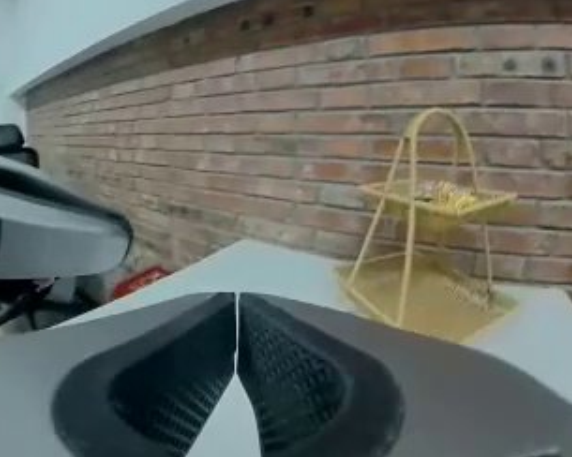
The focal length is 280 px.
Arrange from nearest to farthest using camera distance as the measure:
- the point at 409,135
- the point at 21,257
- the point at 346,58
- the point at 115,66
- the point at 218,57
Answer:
the point at 21,257
the point at 409,135
the point at 346,58
the point at 218,57
the point at 115,66

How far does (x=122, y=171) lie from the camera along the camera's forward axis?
107.0 centimetres

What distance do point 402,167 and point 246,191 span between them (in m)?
0.417

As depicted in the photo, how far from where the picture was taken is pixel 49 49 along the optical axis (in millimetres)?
975

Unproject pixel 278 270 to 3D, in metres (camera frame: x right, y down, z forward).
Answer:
(-0.016, 0.097, 0.665)

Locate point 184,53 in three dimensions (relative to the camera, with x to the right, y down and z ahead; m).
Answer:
(-0.323, -0.568, 0.770)

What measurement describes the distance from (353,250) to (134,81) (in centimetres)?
100.4

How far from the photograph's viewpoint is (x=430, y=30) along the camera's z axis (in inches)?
19.09

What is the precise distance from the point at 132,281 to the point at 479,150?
1086 mm

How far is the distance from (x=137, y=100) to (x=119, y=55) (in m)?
0.267

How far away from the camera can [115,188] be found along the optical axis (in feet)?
3.686

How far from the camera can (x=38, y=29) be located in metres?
1.016

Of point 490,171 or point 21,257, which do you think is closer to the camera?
point 21,257

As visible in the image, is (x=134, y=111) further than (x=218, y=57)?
Yes

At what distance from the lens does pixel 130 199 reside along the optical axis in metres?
1.081

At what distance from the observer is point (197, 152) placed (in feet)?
2.786

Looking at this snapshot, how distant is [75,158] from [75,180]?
5.22 inches

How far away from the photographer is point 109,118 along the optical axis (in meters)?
1.041

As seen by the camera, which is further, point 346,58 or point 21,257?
point 346,58

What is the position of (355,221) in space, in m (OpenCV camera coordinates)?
(0.165, -0.013, 0.687)

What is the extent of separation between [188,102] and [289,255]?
0.576 metres

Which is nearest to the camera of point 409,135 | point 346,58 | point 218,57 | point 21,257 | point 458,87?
point 21,257

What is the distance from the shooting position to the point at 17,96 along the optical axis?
154.8cm
